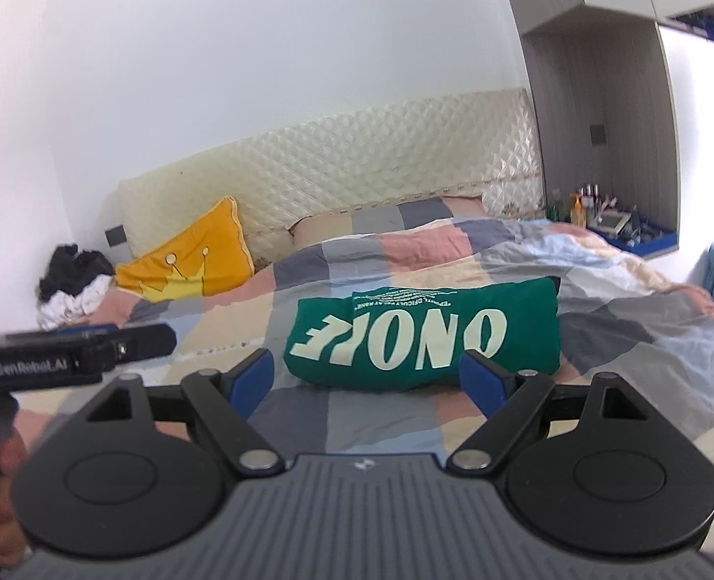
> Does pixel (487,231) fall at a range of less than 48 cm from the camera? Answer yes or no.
No
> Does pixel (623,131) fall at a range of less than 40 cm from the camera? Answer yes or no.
No
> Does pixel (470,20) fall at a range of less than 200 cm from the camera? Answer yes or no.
Yes
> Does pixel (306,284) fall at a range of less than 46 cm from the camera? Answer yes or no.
No
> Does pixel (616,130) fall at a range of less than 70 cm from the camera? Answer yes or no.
No
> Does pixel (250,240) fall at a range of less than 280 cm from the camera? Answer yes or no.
Yes
